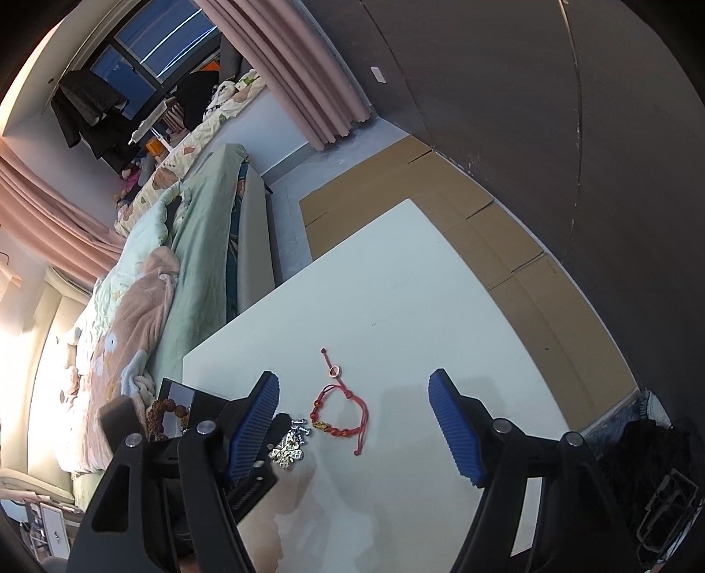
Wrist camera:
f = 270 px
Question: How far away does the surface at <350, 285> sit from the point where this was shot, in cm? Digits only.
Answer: 29.9

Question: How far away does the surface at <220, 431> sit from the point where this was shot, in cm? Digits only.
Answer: 7.4

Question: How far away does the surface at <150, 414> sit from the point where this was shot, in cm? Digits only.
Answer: 24.6

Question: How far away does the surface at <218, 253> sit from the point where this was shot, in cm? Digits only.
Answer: 71.3

